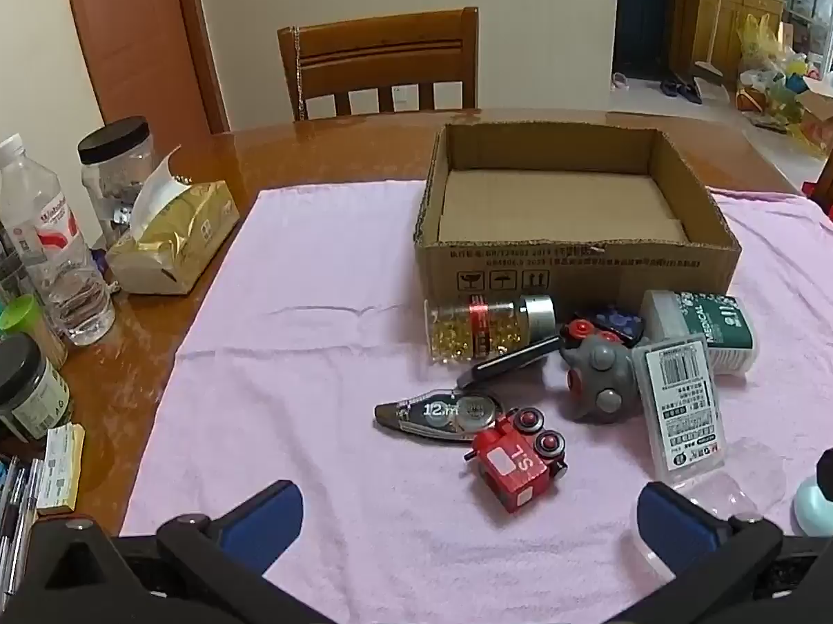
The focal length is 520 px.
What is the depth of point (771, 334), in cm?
39.4
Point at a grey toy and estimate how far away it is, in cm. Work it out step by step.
Location: (601, 371)
Opposite edges: (569, 386), (633, 370)
Span in pixels = sqrt((633 - 569)**2 + (386 - 370)**2) = 66 px
Actual span ~ 4.4 cm
Distance = focal length * actual span / span in pixels = 520 * 4.4 / 66 = 34.7 cm
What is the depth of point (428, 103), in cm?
92.9
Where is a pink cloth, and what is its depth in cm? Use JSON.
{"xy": [306, 331], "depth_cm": 40.6}
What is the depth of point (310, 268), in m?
0.46
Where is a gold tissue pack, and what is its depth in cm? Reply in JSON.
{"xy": [179, 241], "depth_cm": 42.7}
